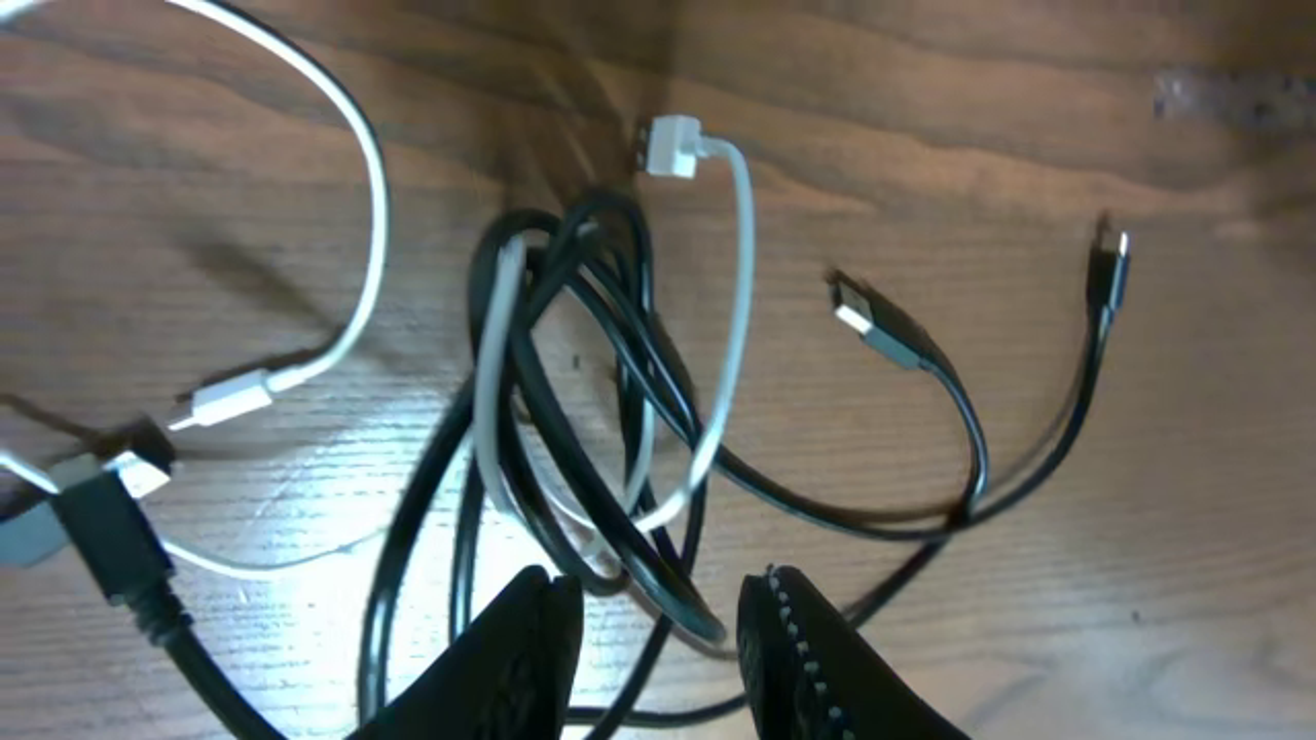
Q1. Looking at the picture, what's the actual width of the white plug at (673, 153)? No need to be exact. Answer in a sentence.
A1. My estimate is 14 millimetres.

